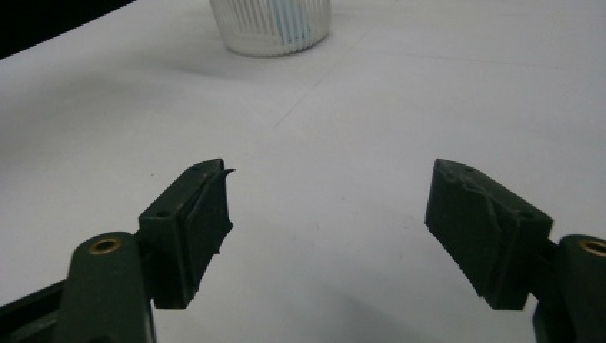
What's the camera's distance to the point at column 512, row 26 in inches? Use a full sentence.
The camera is separated from the point at column 512, row 26 by 11.3 inches.
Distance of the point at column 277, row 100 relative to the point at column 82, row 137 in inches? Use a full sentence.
The real-world distance between the point at column 82, row 137 and the point at column 277, row 100 is approximately 6.7 inches.
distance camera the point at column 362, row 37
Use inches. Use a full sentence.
The distance from the camera to the point at column 362, row 37 is 12.6 inches.
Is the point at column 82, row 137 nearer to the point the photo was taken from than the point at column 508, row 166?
no
